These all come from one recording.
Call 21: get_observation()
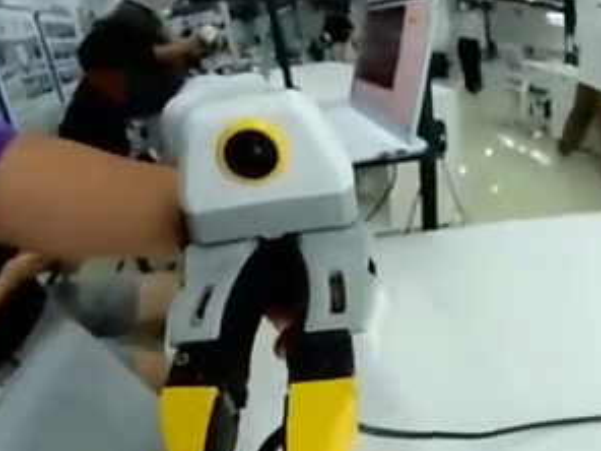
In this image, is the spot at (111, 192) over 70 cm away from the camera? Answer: nope
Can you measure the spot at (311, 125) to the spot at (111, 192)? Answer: The distance is about 18.6 cm.
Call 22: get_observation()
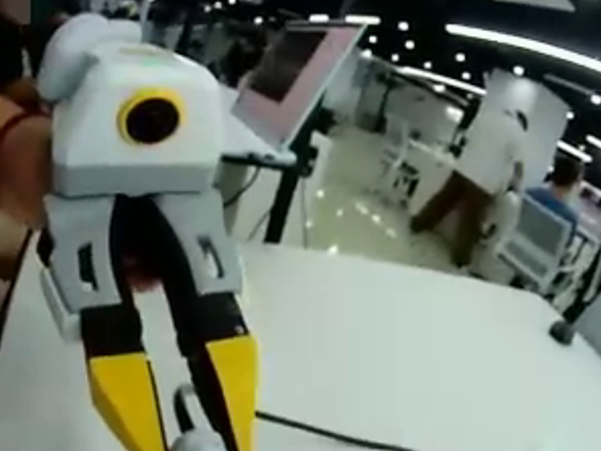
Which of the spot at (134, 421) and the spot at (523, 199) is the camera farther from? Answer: I'd go with the spot at (523, 199).
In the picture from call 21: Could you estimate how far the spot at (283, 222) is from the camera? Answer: The spot at (283, 222) sits about 19.4 cm away.
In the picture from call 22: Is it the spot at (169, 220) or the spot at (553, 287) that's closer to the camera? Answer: Should be the spot at (169, 220).
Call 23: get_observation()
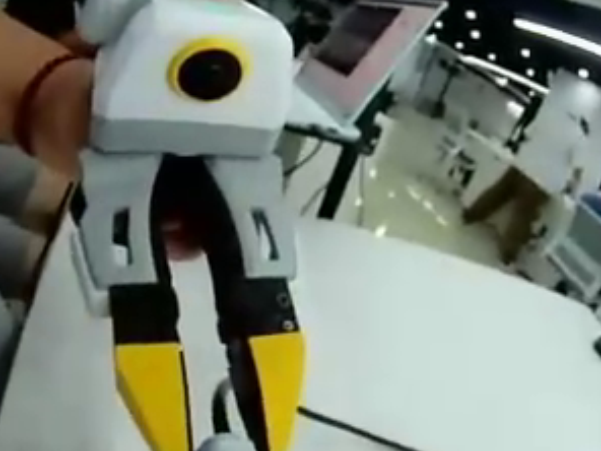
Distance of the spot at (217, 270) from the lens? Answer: Estimated at 18.2 cm.
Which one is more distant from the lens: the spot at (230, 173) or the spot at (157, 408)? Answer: The spot at (230, 173) is the farther one.
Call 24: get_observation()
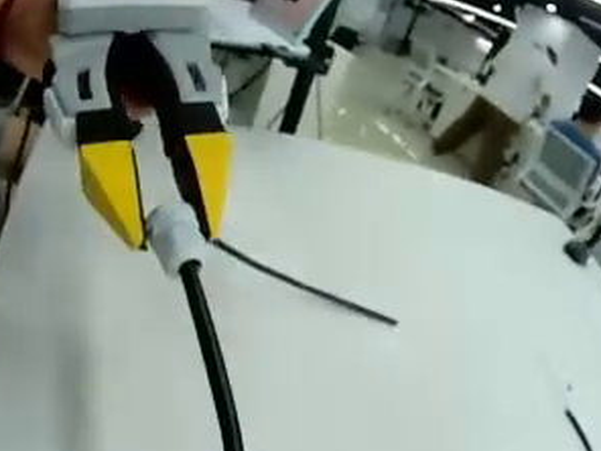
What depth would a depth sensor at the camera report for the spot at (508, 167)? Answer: Roughly 351.1 cm.
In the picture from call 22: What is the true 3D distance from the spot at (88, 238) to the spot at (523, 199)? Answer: They're about 319.1 cm apart.
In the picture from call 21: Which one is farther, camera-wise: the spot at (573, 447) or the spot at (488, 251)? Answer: The spot at (488, 251) is further.
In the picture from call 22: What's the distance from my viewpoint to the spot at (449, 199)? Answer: Depth: 390.8 cm.
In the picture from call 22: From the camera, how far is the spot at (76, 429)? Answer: About 26.7 cm from the camera.
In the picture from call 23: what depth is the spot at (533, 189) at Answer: Depth: 338.8 cm.
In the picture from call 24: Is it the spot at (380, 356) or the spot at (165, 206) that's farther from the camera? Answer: That's the spot at (380, 356).
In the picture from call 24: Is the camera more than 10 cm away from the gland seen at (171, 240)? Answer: yep
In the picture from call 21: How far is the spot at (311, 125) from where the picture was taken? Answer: It's roughly 17.3 cm from the lens.
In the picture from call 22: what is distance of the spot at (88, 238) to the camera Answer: It's 16.7 cm away.
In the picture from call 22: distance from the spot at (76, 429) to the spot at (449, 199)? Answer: Around 398.9 cm, point to point.
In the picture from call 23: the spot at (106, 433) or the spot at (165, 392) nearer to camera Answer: That would be the spot at (165, 392).
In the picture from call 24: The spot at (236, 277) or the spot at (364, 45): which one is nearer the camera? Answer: Closer: the spot at (236, 277)
